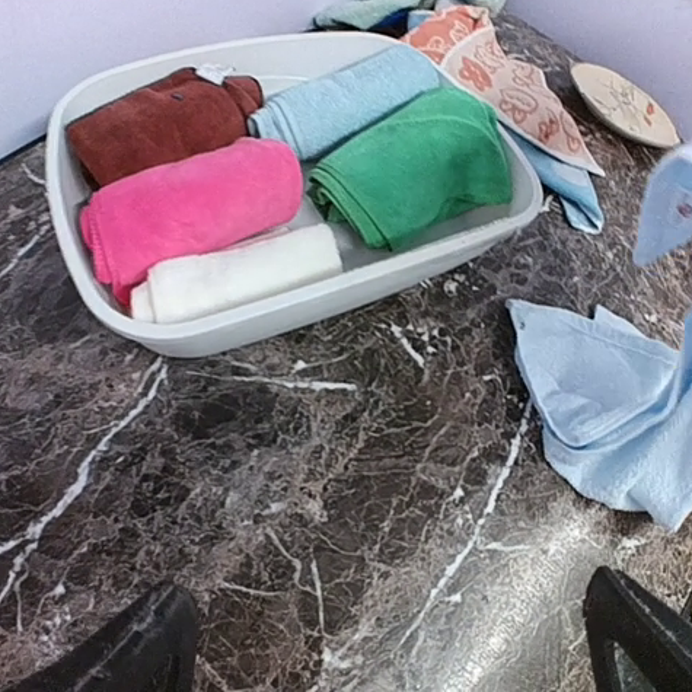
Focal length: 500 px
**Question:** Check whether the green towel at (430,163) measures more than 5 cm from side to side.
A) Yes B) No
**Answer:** A) Yes

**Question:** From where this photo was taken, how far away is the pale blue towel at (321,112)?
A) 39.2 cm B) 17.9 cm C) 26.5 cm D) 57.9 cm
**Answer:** A) 39.2 cm

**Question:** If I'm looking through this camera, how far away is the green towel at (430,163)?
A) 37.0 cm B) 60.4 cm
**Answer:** A) 37.0 cm

